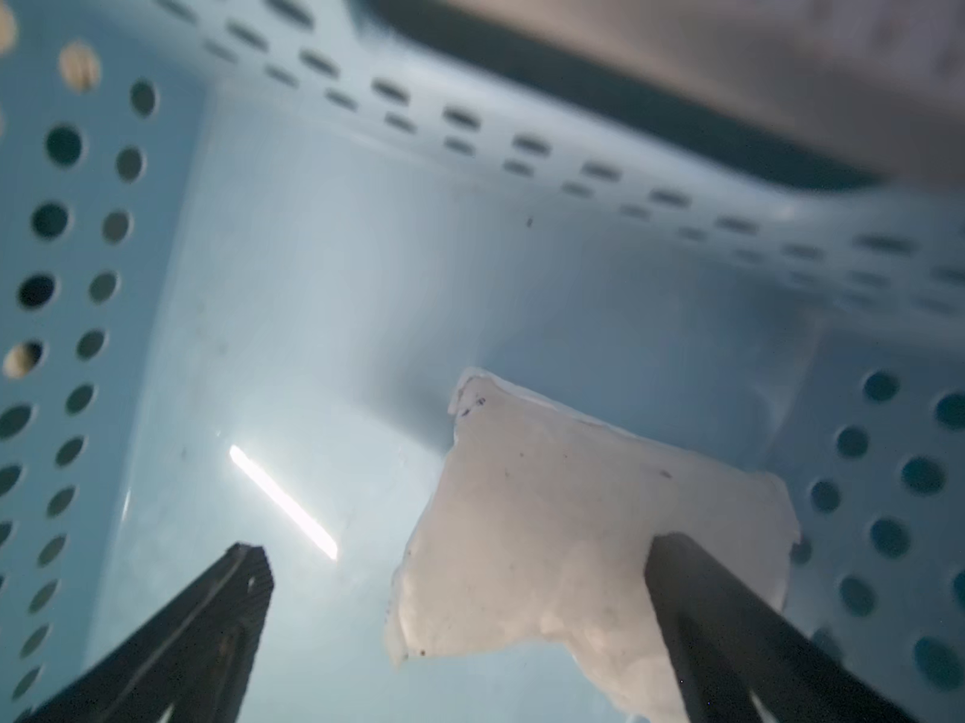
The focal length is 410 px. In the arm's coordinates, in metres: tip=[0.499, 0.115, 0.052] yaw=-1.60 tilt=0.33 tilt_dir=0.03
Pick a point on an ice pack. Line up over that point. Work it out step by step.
Ice pack: at (544, 531)
Spot straight below the gripper: (450, 570)
Gap right in the image ≈ 0.022 m
Gap up in the image ≈ 0.010 m
Image right, in the arm's axes = (cos(yaw), sin(yaw)) = (cos(-1.60), sin(-1.60)) = (-0.029, -1.000)
Image up, in the arm's axes = (-sin(yaw), cos(yaw)) = (1.000, -0.029)
Move = gap right × image right + gap up × image up = 0.022 × (-0.029, -1.000) + 0.010 × (1.000, -0.029) = (0.009, -0.022) m
Target = tip + move = (0.499, 0.115) + (0.009, -0.022) = (0.508, 0.093) m
Length of the move = √(0.009² + (-0.022)²) = 0.024 m
Lined up before the move (within 0.02 m)? 0.024 ≥ 0.02, so no
